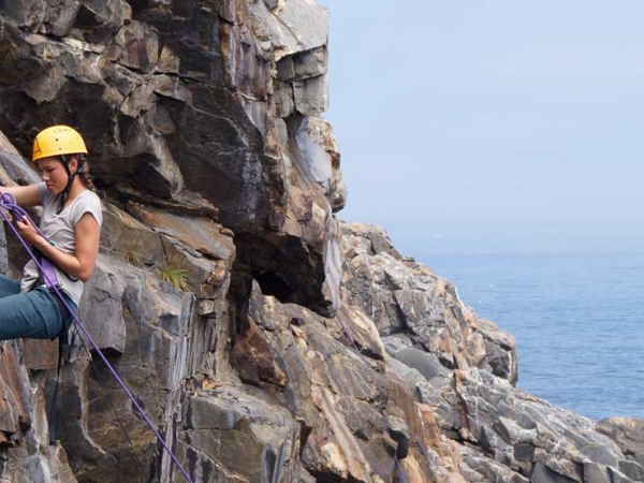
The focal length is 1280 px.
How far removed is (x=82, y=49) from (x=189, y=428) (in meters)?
6.89

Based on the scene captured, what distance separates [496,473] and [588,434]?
870 cm

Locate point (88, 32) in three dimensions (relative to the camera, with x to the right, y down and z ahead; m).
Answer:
(-3.97, -3.55, 21.68)

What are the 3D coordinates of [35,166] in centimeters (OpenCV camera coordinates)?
(-466, -121, 2075)

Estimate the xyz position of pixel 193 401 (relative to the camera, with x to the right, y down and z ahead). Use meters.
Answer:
(-2.30, 2.88, 22.93)

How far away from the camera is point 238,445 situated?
22.9 m

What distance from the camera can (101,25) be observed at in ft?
71.0

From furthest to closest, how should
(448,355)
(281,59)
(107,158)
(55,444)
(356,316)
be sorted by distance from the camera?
(448,355), (356,316), (281,59), (107,158), (55,444)

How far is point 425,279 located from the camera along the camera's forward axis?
212 feet

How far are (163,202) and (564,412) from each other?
3671 centimetres

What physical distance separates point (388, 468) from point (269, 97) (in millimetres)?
12469

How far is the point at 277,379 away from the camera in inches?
1119

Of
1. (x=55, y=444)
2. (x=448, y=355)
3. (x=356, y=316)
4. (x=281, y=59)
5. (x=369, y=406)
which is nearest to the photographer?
(x=55, y=444)

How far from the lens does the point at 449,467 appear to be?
41.8 metres

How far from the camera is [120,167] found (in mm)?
23153

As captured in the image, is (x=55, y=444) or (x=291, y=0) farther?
(x=291, y=0)

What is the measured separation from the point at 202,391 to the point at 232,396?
0.68m

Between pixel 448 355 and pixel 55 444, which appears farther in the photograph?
pixel 448 355

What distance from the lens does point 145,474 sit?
21.0 meters

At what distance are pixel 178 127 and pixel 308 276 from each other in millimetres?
6111

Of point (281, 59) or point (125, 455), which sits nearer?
point (125, 455)

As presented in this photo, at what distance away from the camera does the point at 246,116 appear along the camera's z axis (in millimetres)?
23956

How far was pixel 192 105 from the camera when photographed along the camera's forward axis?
936 inches
